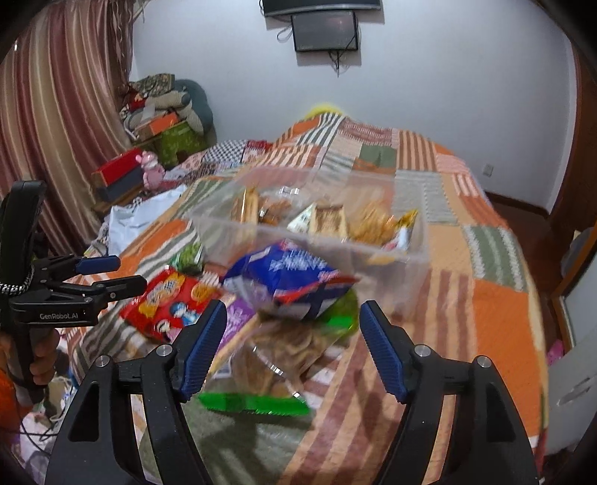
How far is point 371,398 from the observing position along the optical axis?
134 millimetres

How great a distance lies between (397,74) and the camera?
1003mm

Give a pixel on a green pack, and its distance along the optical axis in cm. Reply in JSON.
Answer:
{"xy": [191, 257], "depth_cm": 26.4}

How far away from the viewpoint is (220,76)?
50.68 inches

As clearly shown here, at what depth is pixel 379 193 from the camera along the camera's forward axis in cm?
28.2

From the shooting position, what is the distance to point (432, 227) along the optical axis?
0.294 meters

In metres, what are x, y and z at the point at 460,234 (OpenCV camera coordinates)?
(0.236, -0.019, 0.260)

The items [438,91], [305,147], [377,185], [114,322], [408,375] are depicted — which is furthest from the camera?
[438,91]

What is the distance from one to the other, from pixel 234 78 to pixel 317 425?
181.5 cm

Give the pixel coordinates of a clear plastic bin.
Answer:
[410, 262]

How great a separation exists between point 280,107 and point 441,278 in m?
1.563

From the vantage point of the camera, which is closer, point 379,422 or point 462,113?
point 379,422

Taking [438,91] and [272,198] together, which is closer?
[272,198]

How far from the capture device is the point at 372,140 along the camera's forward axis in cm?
61.8

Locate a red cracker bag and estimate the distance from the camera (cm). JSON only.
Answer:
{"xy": [168, 302], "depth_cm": 19.9}

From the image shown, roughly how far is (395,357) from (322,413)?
97 mm

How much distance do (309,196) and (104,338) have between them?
33.6cm

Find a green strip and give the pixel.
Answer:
(256,403)

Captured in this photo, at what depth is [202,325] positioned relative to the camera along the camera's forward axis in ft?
0.285

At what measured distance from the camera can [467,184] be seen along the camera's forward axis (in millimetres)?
425

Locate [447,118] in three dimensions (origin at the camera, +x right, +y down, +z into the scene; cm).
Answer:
(101.0, -84.3, 107.0)

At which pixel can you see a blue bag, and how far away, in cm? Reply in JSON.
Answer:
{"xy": [287, 276], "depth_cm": 14.1}
